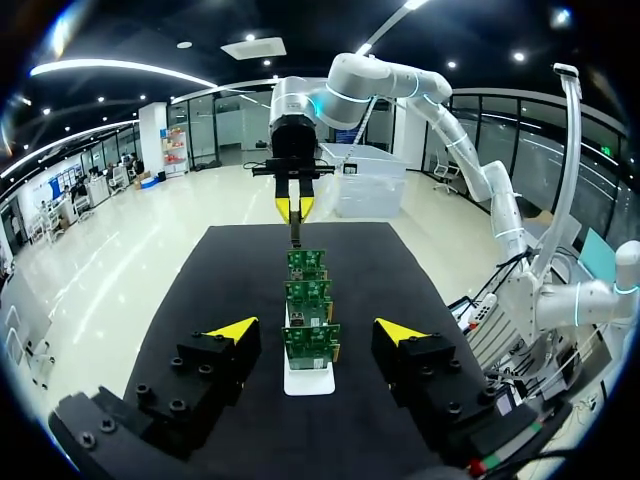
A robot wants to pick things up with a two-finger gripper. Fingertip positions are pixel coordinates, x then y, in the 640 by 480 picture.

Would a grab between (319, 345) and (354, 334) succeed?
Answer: No

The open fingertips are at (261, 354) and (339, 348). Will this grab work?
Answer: No

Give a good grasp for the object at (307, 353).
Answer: [[278, 336], [341, 331]]

